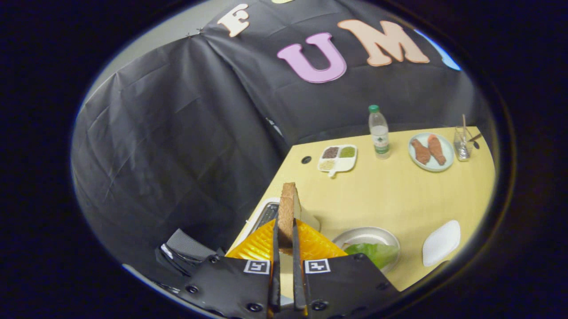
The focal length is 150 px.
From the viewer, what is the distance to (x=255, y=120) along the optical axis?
2.903ft

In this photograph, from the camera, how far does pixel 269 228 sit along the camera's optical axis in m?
0.12

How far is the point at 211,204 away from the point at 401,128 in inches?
46.27

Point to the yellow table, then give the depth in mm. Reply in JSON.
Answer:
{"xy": [390, 199], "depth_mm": 349}

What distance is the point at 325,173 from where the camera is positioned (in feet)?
1.91

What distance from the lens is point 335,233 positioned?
0.36 meters

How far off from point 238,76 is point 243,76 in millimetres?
47

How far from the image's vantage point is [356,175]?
19.46 inches

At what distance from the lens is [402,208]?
0.993 ft

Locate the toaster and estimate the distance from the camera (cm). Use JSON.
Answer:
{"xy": [266, 215], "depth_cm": 34.8}

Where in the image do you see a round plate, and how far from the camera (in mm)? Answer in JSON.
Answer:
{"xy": [368, 236], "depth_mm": 289}

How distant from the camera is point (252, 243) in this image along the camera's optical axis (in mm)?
92

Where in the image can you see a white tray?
(440,242)

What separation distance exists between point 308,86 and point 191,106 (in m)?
0.67

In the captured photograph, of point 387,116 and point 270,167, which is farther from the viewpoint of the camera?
point 270,167

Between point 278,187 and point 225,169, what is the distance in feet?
1.23

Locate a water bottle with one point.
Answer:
(380, 132)

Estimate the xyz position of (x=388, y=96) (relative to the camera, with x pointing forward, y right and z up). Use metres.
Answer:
(0.510, 0.491, 0.390)

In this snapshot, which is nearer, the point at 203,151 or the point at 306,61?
the point at 306,61

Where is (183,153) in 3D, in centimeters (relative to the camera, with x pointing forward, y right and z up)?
(61.1, -54.4, 6.8)

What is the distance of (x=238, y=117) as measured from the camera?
0.82 m

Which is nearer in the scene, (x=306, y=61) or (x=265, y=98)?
(x=306, y=61)
